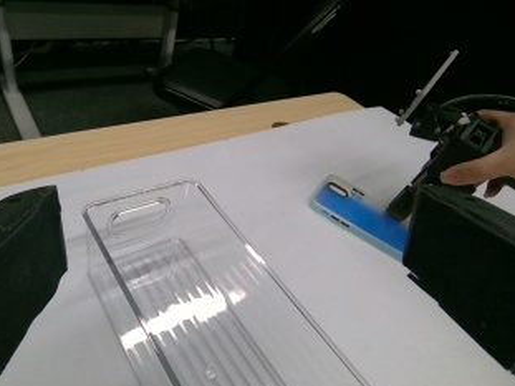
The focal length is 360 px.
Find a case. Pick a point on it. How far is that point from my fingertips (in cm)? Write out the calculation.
Where the fingertips would meet: pixel (241, 222), depth ≈ 11.4 cm
Case: pixel (217, 332), depth ≈ 28.8 cm
Ahead = object depth - fingertip depth = 28.8 - 11.4 = 17.4 cm
Right of the fingertips ≈ -0.4 cm
Down from the fingertips ≈ 9.9 cm
Total distance = sqrt(ahead^2 + right^2 + down^2) = sqrt(17.4^2 + (-0.4)^2 + 9.9^2) = 20.0 cm
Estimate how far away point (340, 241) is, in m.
0.398
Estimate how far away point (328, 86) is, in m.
1.279
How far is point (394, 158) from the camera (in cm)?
56.1
